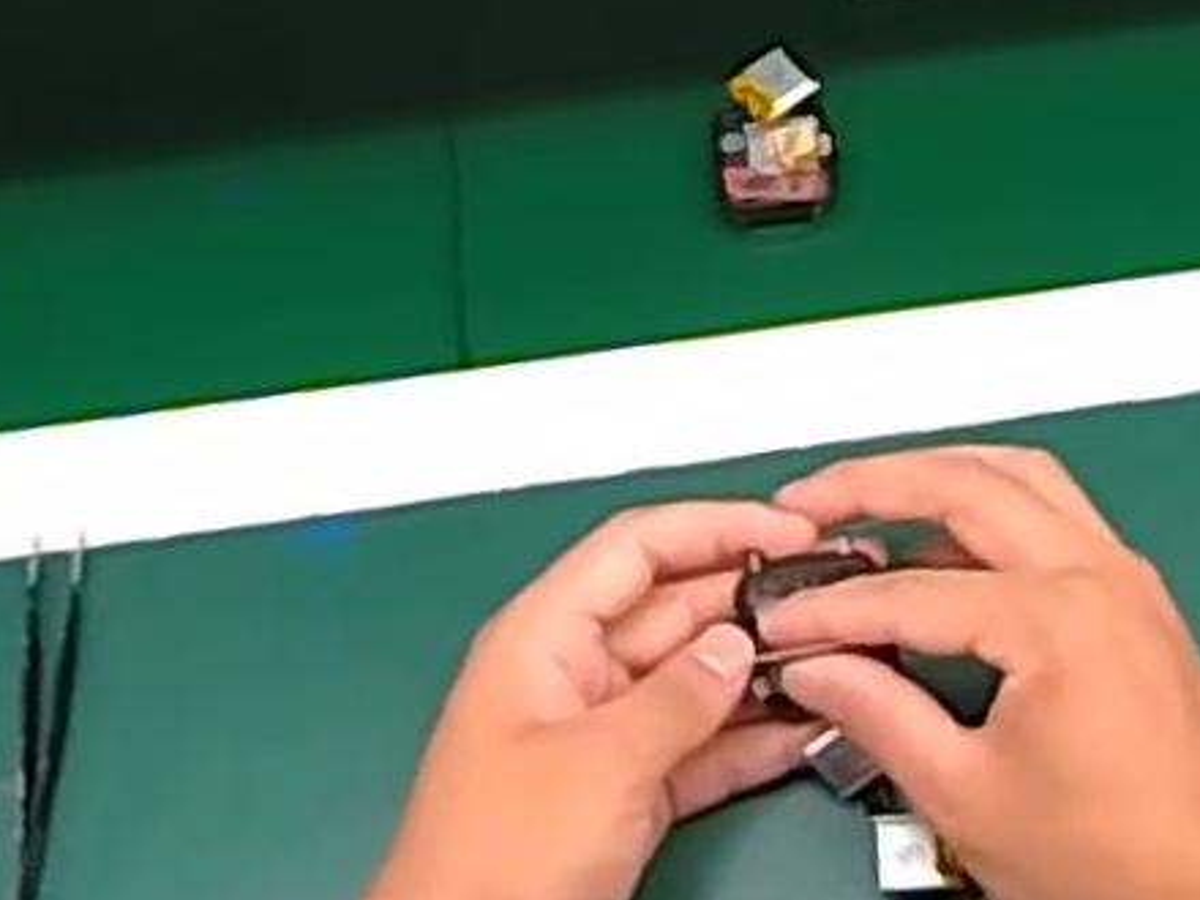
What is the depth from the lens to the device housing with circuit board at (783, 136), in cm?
60.5
